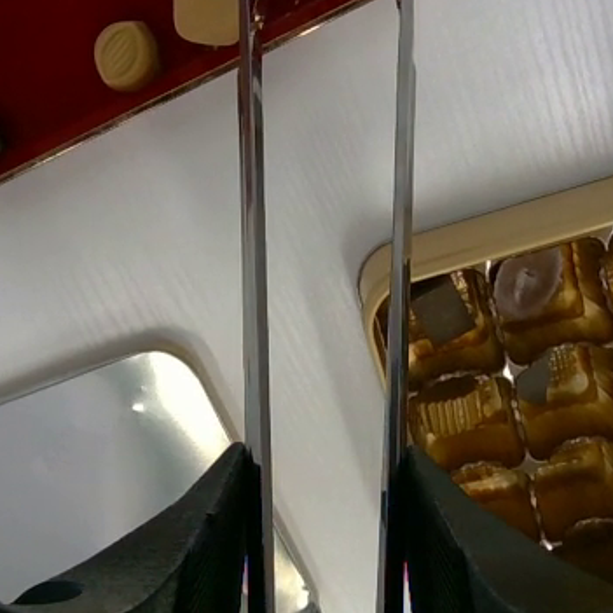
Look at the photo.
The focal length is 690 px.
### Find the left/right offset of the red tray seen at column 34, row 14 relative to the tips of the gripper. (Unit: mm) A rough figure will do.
left by 109

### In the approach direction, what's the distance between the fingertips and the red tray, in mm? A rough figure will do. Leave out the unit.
183

